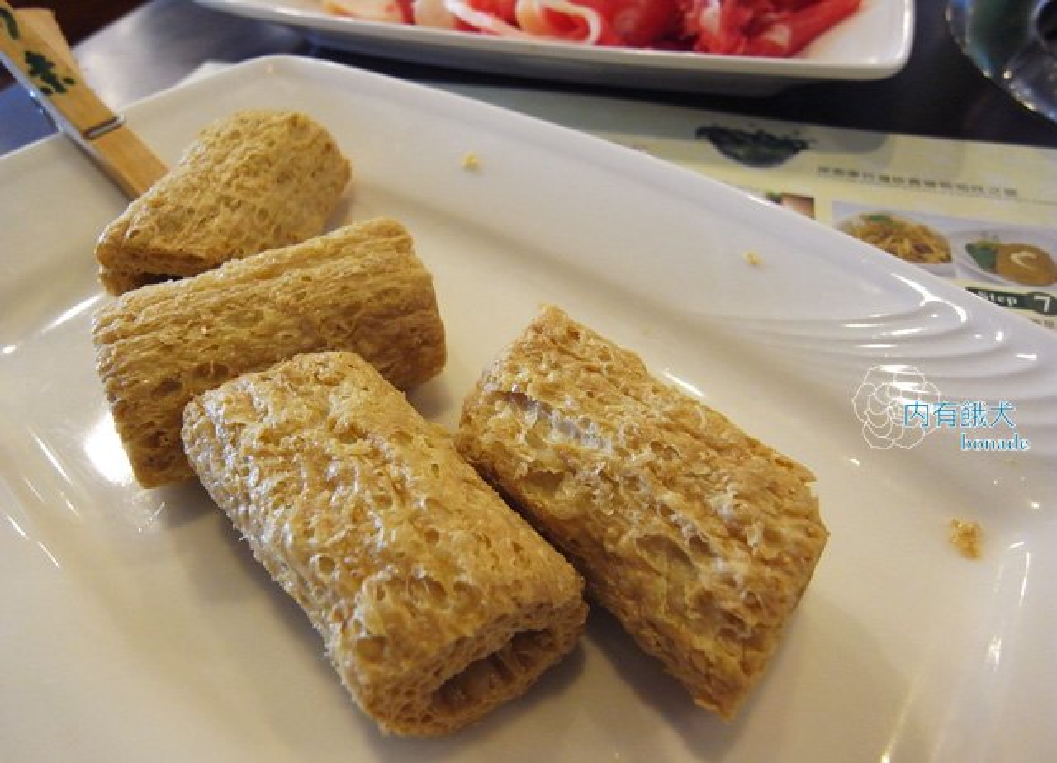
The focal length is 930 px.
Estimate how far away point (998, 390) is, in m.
0.13
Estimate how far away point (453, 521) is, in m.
0.11
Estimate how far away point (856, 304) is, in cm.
14.3
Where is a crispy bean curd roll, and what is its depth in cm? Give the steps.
Position in the image: (649, 502)
Opposite edges: (504, 354), (778, 635)
Size in the image = sqrt((778 - 504)^2 + (635 - 354)^2) = 392 px
Actual size: about 4.8 cm
Depth = focal length * actual size / size in the image = 930 * 4.8 / 392 = 11.4 cm
